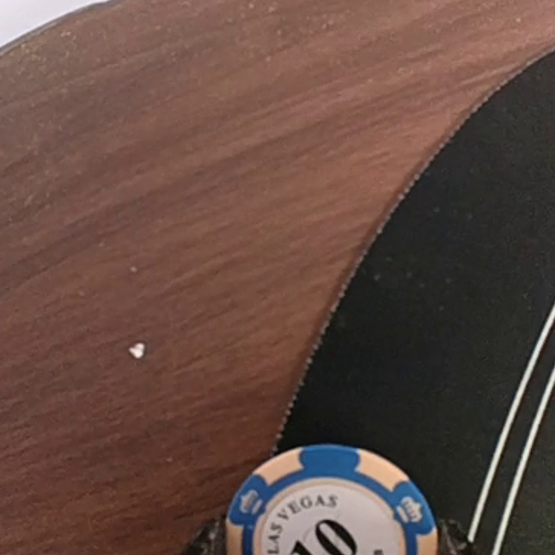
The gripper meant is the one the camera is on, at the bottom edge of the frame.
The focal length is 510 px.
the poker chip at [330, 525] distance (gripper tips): 1.2 centimeters
